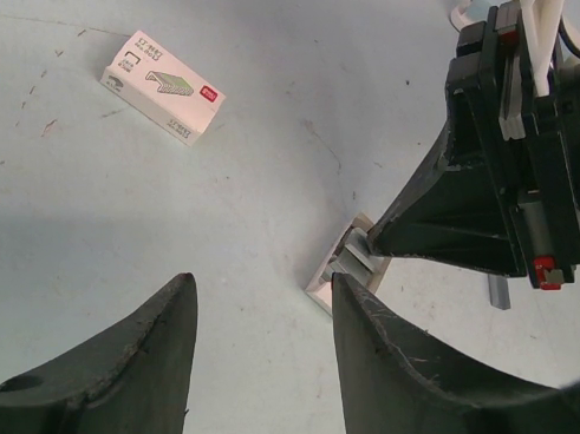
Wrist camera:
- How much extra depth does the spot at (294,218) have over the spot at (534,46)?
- Approx. 0.115 m.
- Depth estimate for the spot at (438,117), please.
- Approx. 0.405 m.
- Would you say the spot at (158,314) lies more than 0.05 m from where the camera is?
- Yes.
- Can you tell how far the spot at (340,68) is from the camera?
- Approx. 0.359 m.
